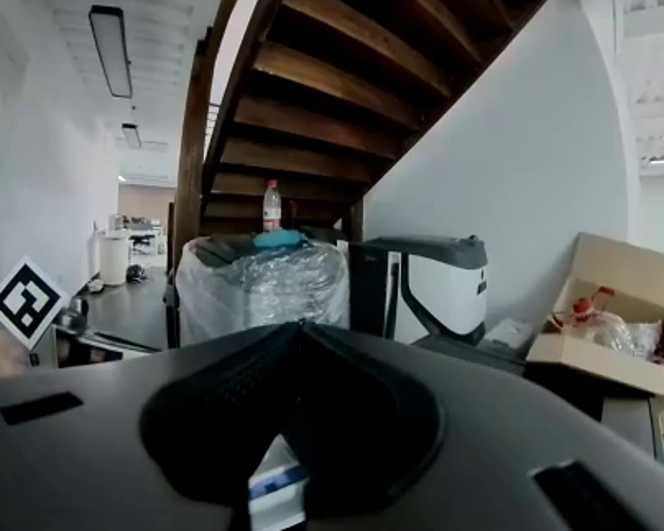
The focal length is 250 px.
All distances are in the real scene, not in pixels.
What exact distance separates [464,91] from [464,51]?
269mm

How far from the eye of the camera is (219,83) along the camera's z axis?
3.993 ft

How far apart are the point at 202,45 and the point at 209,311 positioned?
1.654 metres

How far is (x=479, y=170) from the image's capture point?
1281 mm

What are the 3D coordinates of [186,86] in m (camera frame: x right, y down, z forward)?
(-1.568, -1.875, 1.934)

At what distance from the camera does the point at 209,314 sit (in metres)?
0.731

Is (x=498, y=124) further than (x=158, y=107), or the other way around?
(x=158, y=107)

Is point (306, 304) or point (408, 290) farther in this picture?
point (408, 290)

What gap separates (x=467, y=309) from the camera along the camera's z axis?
108.4 cm

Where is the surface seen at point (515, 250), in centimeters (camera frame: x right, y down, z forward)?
(99.7, -3.6, 122.8)

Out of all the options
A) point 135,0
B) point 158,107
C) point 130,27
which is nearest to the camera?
point 135,0

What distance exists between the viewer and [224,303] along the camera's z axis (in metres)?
0.692

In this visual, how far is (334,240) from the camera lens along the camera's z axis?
71.75 inches

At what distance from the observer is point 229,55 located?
0.983 meters

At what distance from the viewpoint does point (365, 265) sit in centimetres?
133.8

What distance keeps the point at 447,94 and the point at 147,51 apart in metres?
2.436

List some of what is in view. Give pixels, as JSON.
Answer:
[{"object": "drawer", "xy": [272, 484]}]

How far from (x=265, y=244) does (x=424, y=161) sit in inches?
50.34
